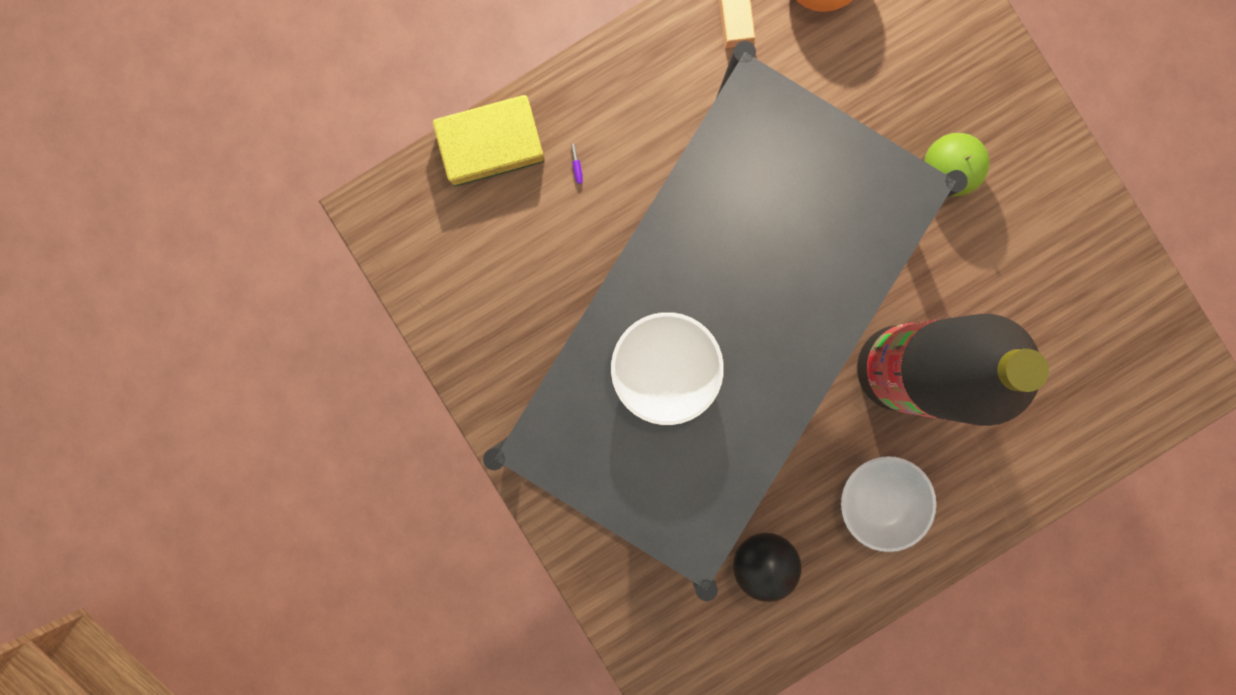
how far behind the bowl @ x=888, y=504, depth-wise, is point x=254, y=52? Tell me briefly.
by 0.791 m

Tell me the distance from the viewpoint to the sponge @ x=489, y=141. Answer in a sentence.
The depth is 0.971 m.

What's the z-distance of the plug @ x=576, y=166 from the camera? Tell me briefly.
0.995 m, roughly.

I'm trying to figure out if point x=261, y=254 or point x=698, y=528 is closer to the camera. Which? Tell me briefly.
Going with point x=698, y=528.

Between point x=260, y=556 and point x=786, y=551, which is nearer the lens? Answer in a sentence.
Point x=786, y=551 is closest.

Work out how far point x=928, y=9 is from the camera's viewpoint. Answer in a sentence.
It's roughly 1.006 m from the lens.

Let me know the depth of point x=702, y=231. Answer in a sentence.
It's 0.824 m away.

I'd like to know the distance between point x=254, y=52 and the plug @ x=576, y=166. Answer in a sentence.
That's roughly 1.064 m.

